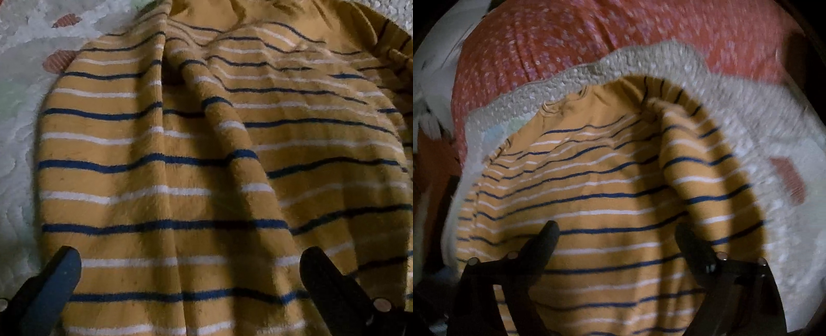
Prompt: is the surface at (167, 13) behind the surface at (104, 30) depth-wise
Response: no

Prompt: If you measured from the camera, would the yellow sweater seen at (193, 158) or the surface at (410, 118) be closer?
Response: yellow sweater seen at (193, 158)

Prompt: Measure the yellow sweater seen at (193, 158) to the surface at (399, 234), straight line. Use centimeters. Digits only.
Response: 16.9

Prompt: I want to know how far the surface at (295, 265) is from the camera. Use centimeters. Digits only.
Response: 13.5

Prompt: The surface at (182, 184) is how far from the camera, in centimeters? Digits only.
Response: 16.1

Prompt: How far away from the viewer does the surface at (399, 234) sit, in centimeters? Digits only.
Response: 15.9

